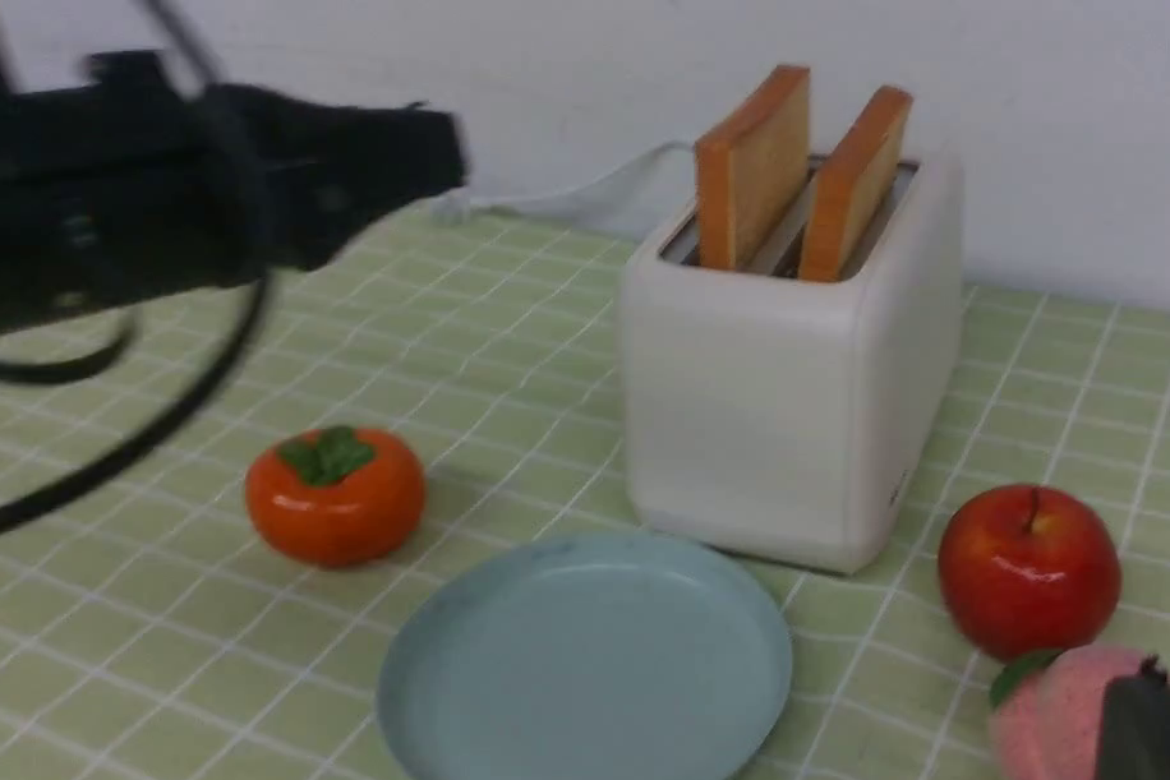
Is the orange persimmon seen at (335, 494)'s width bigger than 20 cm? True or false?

false

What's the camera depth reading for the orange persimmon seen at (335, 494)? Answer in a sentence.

I'd estimate 59.5 cm.

